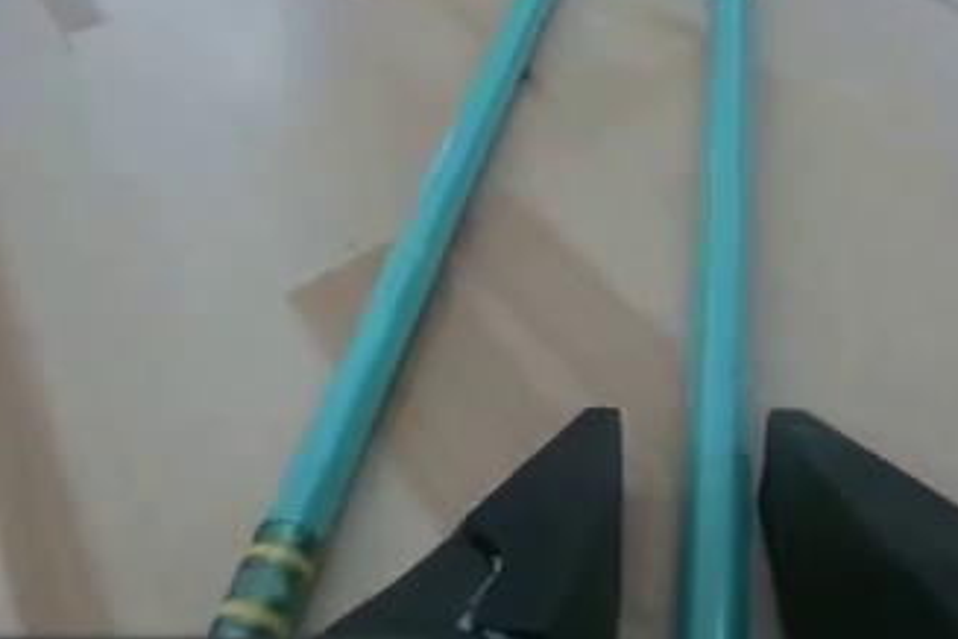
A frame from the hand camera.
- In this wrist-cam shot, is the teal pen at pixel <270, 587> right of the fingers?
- No
